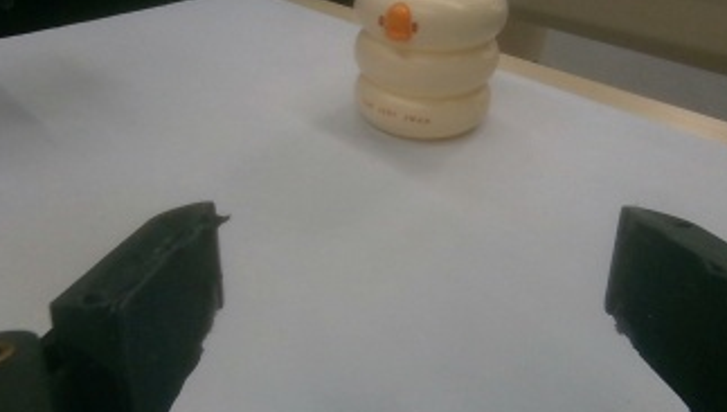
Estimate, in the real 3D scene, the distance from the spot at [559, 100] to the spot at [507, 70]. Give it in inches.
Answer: 3.1 in
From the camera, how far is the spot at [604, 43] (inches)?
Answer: 65.5 in
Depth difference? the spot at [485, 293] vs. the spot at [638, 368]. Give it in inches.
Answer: 1.3 in
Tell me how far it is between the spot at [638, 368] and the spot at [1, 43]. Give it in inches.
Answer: 23.0 in
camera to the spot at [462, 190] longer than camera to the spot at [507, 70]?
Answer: no
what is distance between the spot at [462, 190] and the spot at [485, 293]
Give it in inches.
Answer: 3.3 in
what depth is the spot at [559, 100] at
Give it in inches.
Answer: 16.2 in
